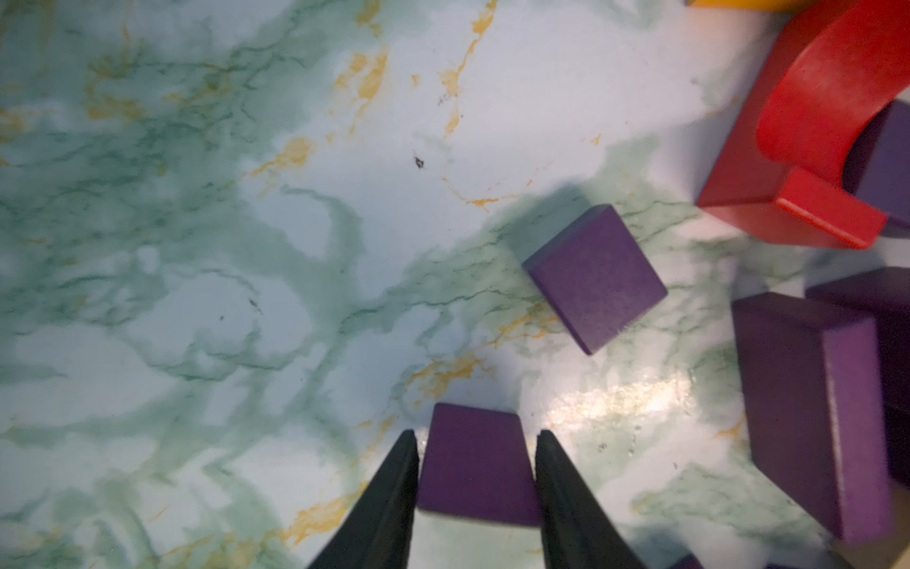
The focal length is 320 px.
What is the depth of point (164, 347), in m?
0.107
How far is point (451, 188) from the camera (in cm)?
10.2
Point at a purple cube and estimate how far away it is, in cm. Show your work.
Pixel: (595, 277)
Edges: (553, 308), (639, 247)
Size in the image = √((639 − 553)² + (308 − 247)²) = 105 px
Actual size ≈ 2.9 cm
Distance = focal length × actual size / size in the image = 320 × 2.9 / 105 = 8.8 cm
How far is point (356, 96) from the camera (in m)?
0.098
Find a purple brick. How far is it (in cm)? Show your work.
Pixel: (807, 350)
Edges: (801, 298), (823, 525)
Size in the image = √((823 − 801)² + (525 − 298)²) = 228 px
Actual size ≈ 6.5 cm
Distance = focal length × actual size / size in the image = 320 × 6.5 / 228 = 9.1 cm
